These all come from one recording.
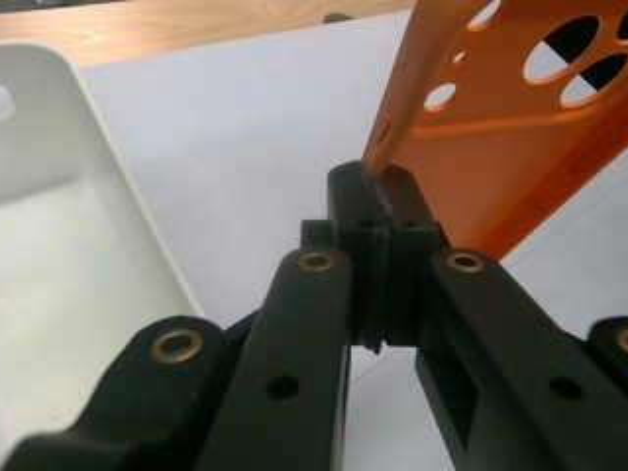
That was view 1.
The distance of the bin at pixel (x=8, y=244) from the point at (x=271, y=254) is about 6 in.
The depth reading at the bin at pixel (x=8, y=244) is 10 in.
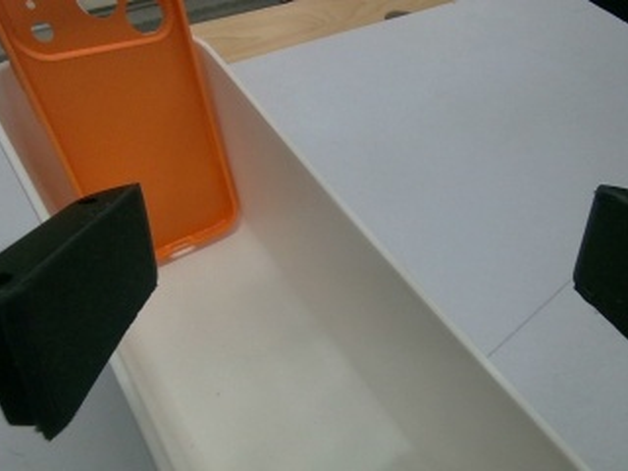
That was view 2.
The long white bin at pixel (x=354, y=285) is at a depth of 7 in.
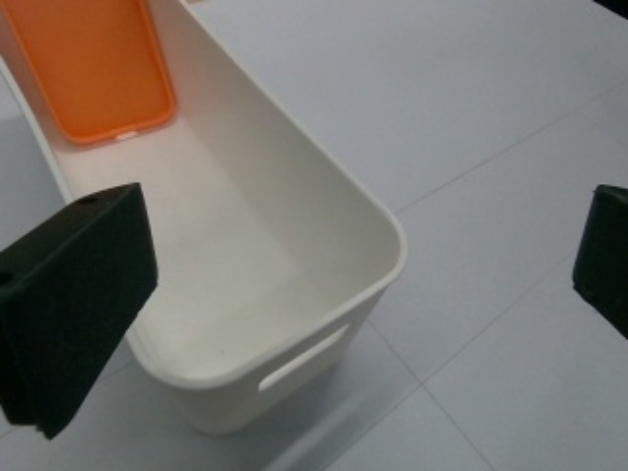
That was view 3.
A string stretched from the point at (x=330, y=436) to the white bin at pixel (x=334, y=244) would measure 4 in.
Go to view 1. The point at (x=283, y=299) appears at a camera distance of 3 in.
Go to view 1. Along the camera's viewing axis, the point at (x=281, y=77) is 15 in out.
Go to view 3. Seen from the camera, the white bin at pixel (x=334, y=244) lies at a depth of 8 in.
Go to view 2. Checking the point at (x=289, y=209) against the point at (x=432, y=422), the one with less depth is the point at (x=432, y=422).
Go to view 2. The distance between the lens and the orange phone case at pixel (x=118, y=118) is 8 in.
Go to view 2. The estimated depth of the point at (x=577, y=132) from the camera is 14 in.
